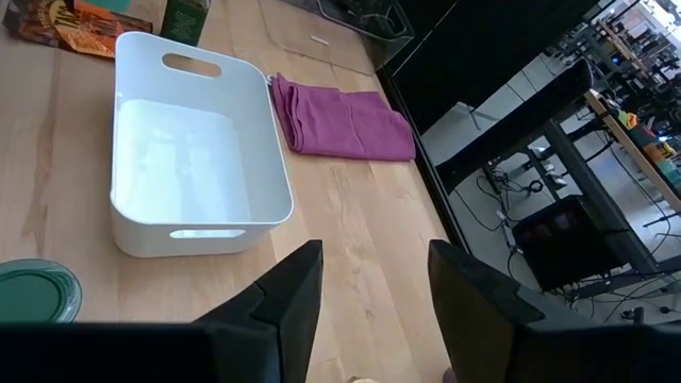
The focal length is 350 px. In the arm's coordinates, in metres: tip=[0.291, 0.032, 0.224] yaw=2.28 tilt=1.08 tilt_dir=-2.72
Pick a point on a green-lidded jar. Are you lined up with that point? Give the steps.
Green-lidded jar: at (40, 294)
Spot straight below the gripper: (214, 375)
Gap right in the image ≈ -0.107 m
Gap up in the image ≈ 0.009 m
Image right, in the arm's axes = (cos(yaw), sin(yaw)) = (cos(2.28), sin(2.28)) = (-0.651, 0.759)
Image up, in the arm's axes = (-sin(yaw), cos(yaw)) = (-0.759, -0.651)
Move = gap right × image right + gap up × image up = -0.107 × (-0.651, 0.759) + 0.009 × (-0.759, -0.651) = (0.063, -0.087) m
Target = tip + move = (0.291, 0.032) + (0.063, -0.087) = (0.354, -0.055) m
Length of the move = √(0.063² + (-0.087)²) = 0.107 m
Lined up (within 0.02 m)? 0.107 ≥ 0.02, so no
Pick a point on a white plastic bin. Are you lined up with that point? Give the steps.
White plastic bin: at (202, 198)
Spot straight below the gripper: (214, 375)
Gap right in the image ≈ -0.047 m
Gap up in the image ≈ 0.157 m
Image right, in the arm's axes = (cos(yaw), sin(yaw)) = (cos(2.28), sin(2.28)) = (-0.651, 0.759)
Image up, in the arm's axes = (-sin(yaw), cos(yaw)) = (-0.759, -0.651)
Move = gap right × image right + gap up × image up = -0.047 × (-0.651, 0.759) + 0.157 × (-0.759, -0.651) = (-0.089, -0.138) m
Target = tip + move = (0.291, 0.032) + (-0.089, -0.138) = (0.202, -0.106) m
Length of the move = √((-0.089)² + (-0.138)²) = 0.164 m
Lined up (within 0.02 m)? 0.164 ≥ 0.02, so no
